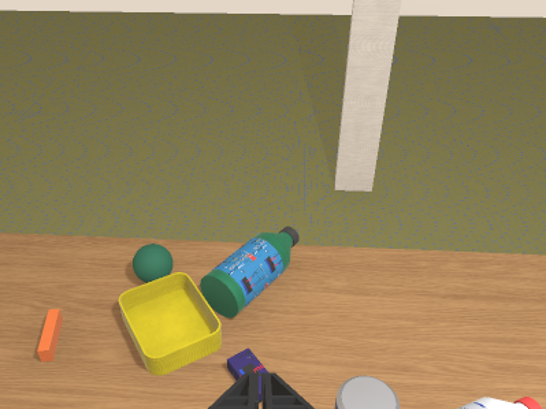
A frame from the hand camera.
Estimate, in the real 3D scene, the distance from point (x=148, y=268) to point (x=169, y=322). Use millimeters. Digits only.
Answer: 80
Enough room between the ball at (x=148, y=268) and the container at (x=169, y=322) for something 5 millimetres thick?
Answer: Yes.
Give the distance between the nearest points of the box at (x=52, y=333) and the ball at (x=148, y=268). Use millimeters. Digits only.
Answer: 108
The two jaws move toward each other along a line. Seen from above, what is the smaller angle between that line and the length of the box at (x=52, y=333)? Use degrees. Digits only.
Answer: 83
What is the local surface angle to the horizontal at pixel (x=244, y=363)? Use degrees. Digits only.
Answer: 0
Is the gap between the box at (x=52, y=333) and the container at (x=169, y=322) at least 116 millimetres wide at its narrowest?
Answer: No.
